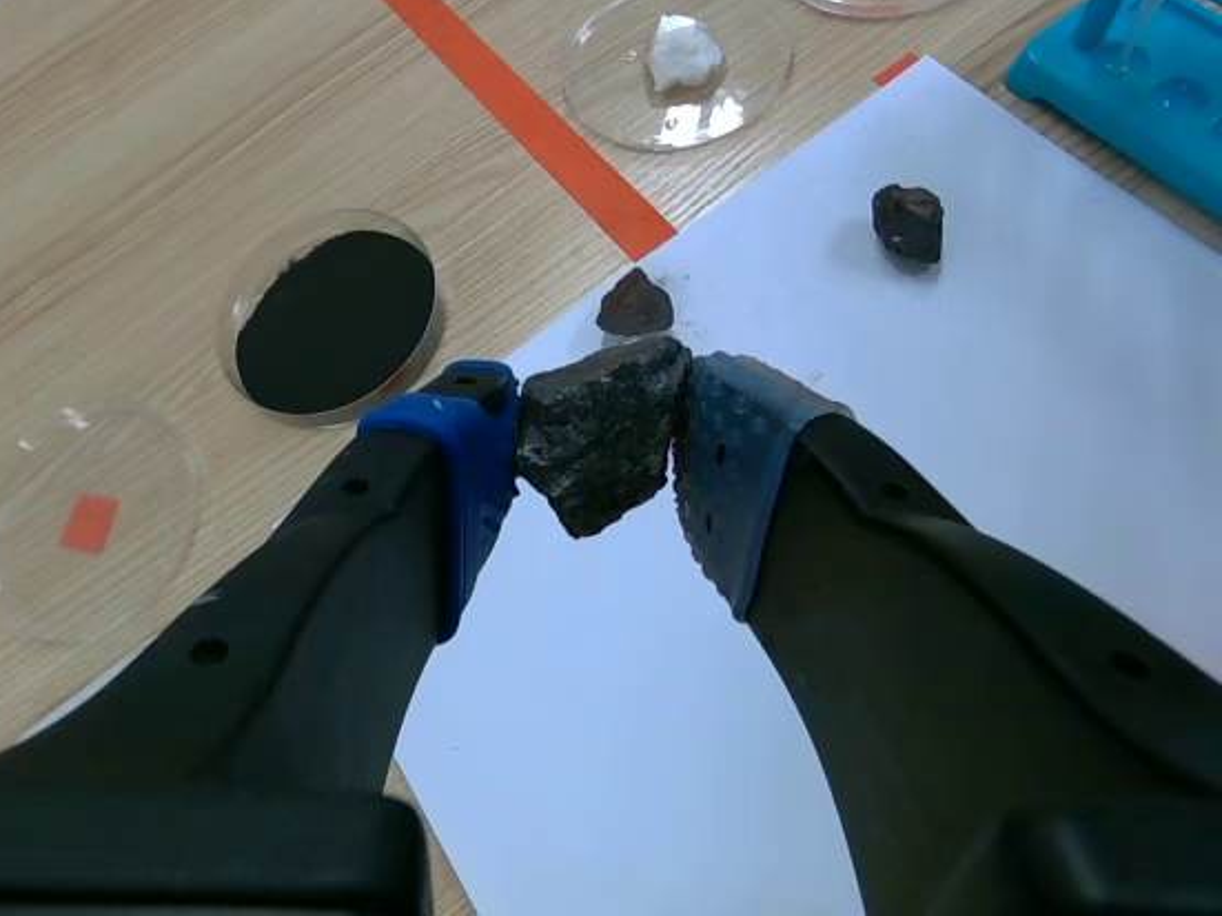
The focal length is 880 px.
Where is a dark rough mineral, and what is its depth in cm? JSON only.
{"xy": [606, 433], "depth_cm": 13.5}
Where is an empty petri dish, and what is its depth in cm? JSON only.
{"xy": [87, 524], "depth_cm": 32.2}
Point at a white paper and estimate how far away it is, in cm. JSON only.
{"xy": [956, 429], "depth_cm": 26.5}
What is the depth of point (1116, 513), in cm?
24.5
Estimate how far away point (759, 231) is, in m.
0.31
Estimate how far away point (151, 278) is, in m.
0.36
